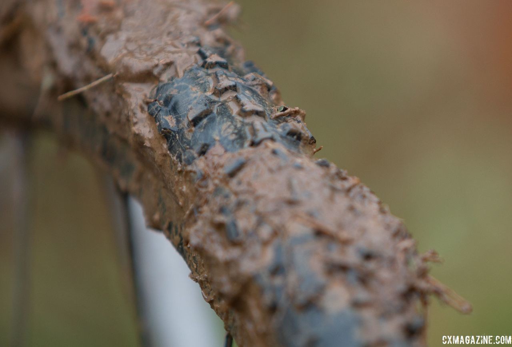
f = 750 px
How wide should I open the fingers to get around the small twig located at (84, 88) (millimetres)?

1 mm

Along whichever side is longest, how long is the small twig located at (84, 88) (millimetres)?

14 mm

